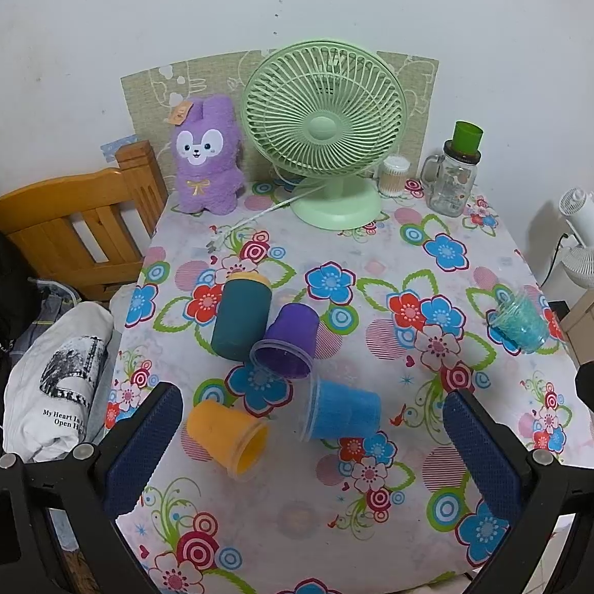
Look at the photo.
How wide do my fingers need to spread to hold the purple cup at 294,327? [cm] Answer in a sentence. My estimate is 6.2cm.
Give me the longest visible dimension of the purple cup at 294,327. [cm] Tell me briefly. 9.3cm, roughly.
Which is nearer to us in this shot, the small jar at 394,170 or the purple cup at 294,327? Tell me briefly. The purple cup.
